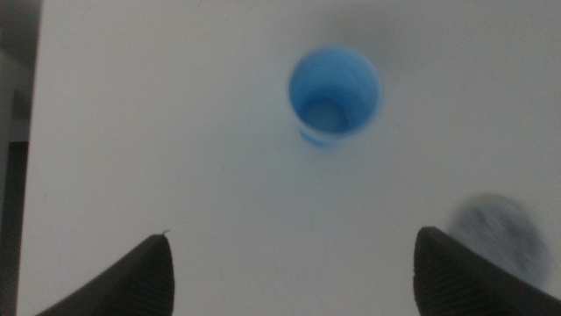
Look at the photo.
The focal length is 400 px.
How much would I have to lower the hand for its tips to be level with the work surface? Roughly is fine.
23 cm
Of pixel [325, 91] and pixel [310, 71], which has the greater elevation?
pixel [310, 71]
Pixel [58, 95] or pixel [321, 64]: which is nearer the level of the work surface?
pixel [58, 95]
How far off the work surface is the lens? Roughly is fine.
35 cm
